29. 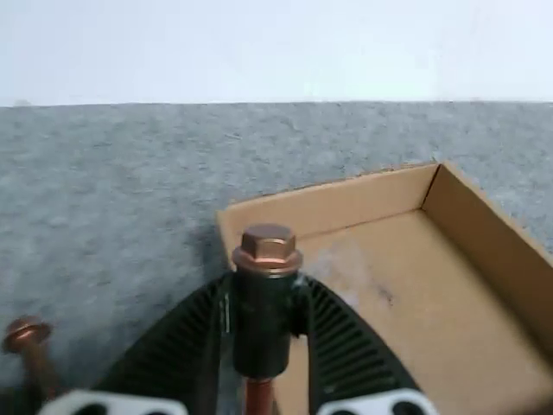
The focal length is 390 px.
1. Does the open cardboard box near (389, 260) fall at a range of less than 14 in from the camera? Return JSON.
{"answer": true}
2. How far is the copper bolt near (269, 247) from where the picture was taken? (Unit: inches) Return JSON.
{"answer_in": 4.4}
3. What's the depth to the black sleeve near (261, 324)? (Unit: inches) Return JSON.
{"answer_in": 4.5}
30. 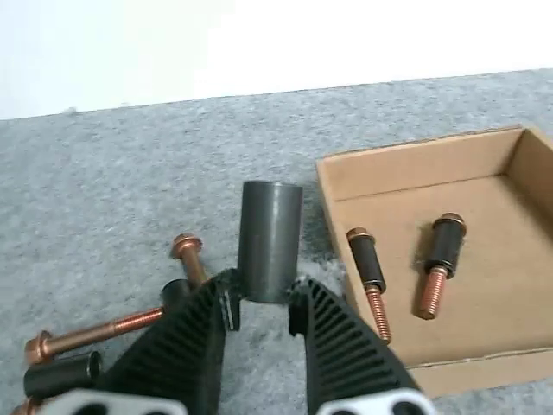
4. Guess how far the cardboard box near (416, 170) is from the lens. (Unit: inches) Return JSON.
{"answer_in": 11.2}
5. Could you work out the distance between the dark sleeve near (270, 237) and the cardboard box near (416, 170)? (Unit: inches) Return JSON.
{"answer_in": 7.6}
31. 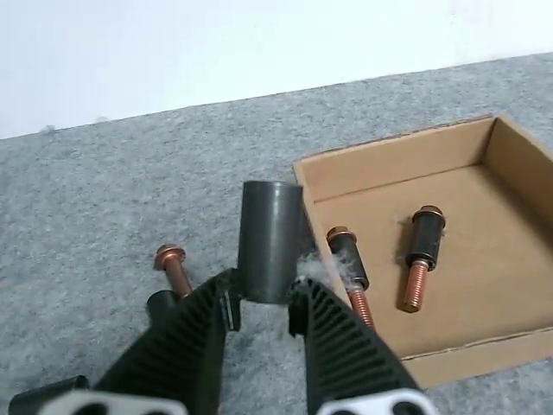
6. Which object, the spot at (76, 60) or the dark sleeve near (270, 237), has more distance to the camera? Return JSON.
{"answer": "spot at (76, 60)"}
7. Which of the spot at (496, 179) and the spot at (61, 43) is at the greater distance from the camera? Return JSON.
{"answer": "spot at (61, 43)"}
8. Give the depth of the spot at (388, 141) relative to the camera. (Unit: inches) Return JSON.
{"answer_in": 10.8}
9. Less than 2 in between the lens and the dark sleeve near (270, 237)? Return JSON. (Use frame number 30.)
{"answer": false}
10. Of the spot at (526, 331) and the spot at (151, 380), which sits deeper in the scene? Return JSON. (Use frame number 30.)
{"answer": "spot at (526, 331)"}
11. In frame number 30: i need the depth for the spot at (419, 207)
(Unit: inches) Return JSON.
{"answer_in": 11.0}
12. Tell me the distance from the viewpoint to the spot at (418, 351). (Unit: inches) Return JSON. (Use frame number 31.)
{"answer_in": 7.9}
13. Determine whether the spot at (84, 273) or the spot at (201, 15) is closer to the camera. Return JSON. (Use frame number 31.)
{"answer": "spot at (84, 273)"}
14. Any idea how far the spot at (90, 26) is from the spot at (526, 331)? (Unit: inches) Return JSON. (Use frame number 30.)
{"answer_in": 17.6}
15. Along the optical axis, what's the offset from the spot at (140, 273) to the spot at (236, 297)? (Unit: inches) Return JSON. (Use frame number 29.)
{"answer_in": -5.0}
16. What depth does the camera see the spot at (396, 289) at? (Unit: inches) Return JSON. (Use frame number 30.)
{"answer_in": 9.1}
